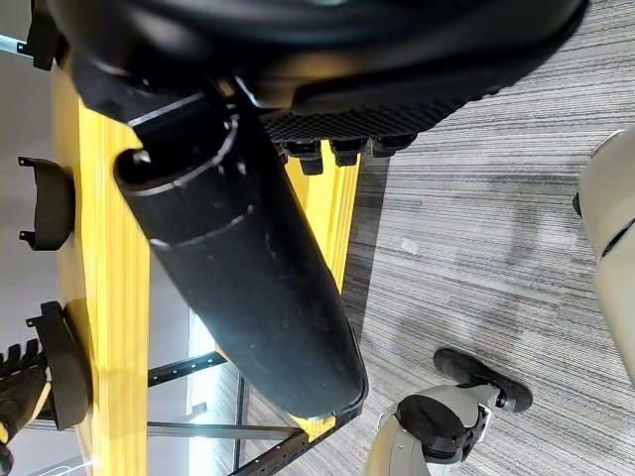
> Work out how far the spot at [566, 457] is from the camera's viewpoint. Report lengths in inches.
The camera is 20.7 inches from the spot at [566, 457].
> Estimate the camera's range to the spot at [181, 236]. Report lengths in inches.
Close to 2.1 inches.
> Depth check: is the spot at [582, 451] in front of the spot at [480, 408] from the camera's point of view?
no
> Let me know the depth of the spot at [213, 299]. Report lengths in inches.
Roughly 2.4 inches.
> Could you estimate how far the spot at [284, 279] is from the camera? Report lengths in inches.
It's about 2.4 inches away.
